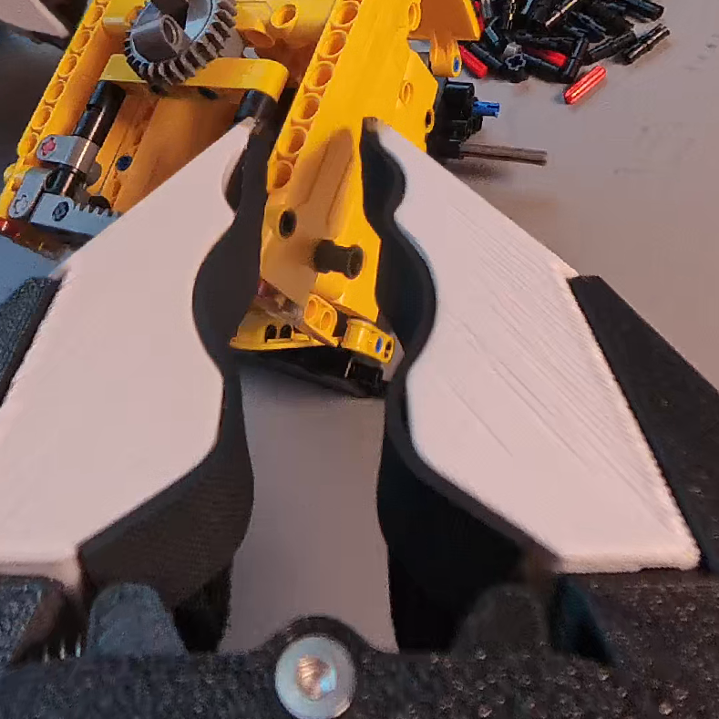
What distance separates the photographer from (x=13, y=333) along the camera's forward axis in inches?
3.36

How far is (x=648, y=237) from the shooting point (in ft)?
0.725

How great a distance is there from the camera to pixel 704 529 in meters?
0.072

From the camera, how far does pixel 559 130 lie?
23.9 cm

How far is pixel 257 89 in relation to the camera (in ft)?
0.484

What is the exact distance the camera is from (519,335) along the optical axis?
0.088 meters

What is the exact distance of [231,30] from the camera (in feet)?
0.496

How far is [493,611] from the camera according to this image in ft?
0.214
